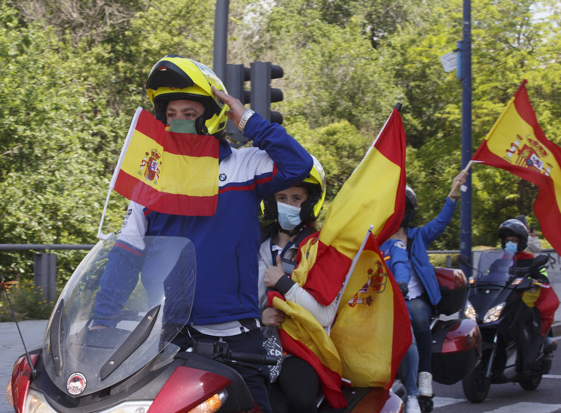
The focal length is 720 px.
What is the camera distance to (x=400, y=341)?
3.29m

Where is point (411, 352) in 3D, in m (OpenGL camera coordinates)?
(0.92, -1.03, -5.08)

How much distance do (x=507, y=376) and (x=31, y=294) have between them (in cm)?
651

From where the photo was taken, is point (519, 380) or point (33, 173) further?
point (33, 173)

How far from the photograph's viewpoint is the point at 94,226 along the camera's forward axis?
59.4 feet

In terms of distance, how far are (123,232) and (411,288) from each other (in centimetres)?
319

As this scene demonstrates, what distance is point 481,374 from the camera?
21.8 feet

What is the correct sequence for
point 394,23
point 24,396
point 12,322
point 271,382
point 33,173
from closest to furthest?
1. point 24,396
2. point 271,382
3. point 12,322
4. point 33,173
5. point 394,23

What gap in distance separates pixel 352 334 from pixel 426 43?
2670 centimetres

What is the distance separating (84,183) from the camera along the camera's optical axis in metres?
18.8

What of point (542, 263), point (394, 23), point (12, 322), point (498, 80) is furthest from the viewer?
point (394, 23)

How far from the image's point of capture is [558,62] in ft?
82.8

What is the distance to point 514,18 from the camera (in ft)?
81.9

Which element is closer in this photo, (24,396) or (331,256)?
(24,396)

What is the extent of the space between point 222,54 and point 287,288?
4.35m

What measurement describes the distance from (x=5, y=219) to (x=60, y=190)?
64.9 inches

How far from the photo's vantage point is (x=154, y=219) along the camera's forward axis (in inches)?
111

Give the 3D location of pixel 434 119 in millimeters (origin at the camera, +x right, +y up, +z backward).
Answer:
(7114, 4009, -33233)

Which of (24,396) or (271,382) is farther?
(271,382)

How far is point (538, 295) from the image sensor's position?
7.24m

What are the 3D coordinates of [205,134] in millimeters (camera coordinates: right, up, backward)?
(-298, 289, -2878)

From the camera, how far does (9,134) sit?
18.3 m

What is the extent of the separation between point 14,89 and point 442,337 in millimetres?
15396
